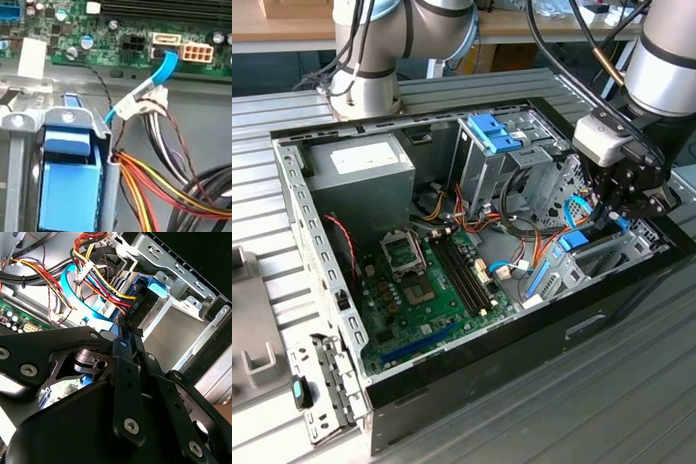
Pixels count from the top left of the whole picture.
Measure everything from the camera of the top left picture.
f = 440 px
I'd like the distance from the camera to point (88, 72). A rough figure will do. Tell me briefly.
Point (88, 72) lies at roughly 12 inches from the camera.
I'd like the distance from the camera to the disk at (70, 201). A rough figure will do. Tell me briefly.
The disk at (70, 201) lies at roughly 6 inches from the camera.
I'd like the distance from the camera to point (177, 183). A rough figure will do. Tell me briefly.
Point (177, 183) lies at roughly 13 inches from the camera.
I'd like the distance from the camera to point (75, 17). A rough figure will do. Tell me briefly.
Point (75, 17) lies at roughly 11 inches from the camera.
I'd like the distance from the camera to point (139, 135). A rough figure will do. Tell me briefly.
Point (139, 135) lies at roughly 13 inches from the camera.
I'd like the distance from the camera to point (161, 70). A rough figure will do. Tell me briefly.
Point (161, 70) lies at roughly 10 inches from the camera.
